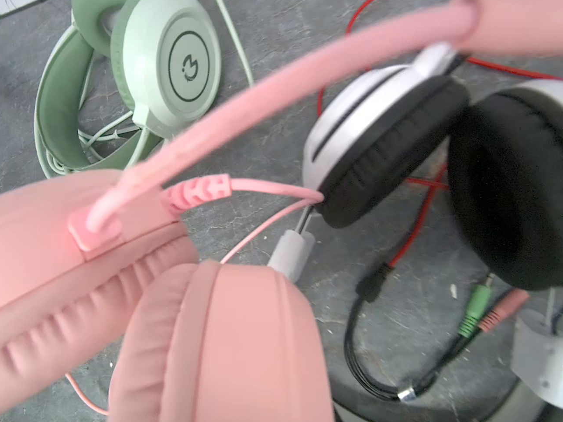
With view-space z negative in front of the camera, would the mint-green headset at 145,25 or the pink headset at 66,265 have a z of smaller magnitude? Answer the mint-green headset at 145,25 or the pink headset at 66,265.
the pink headset

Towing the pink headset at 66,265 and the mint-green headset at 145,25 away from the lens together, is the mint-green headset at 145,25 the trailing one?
no

